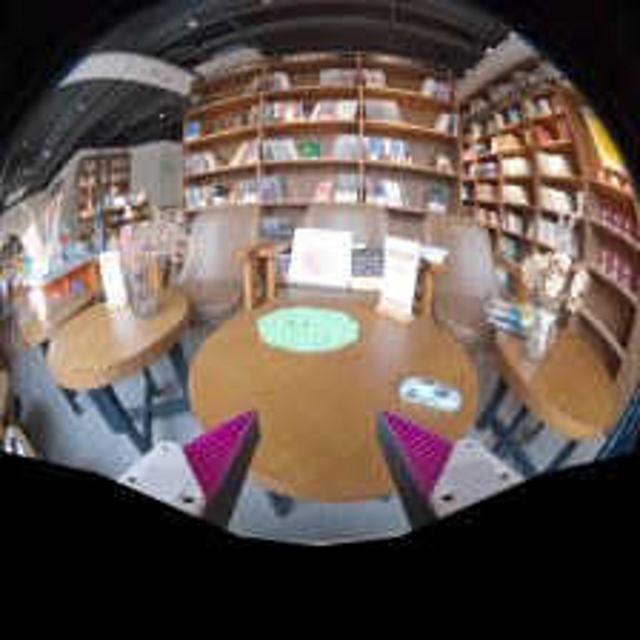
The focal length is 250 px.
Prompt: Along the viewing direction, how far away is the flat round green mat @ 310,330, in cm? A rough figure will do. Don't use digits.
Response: sixty-one centimetres

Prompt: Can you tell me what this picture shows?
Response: It shows a gripper in front of a round wooden table with a pale green mat on it, in a room with chairs, dried flowers and tall bookshelves.

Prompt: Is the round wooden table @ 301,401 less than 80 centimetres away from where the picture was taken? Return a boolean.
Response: true

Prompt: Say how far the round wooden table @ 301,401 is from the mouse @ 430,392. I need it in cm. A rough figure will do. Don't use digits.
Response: twenty-two centimetres

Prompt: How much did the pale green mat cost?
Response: Can't tell from a photo.

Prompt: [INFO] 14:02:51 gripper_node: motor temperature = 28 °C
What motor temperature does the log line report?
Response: The log line reports a motor temperature of 28 °C.

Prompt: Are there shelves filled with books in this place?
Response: Yes, there are tall shelves filled with books.

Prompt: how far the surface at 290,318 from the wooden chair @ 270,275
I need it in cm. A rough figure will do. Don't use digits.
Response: fifty-one centimetres

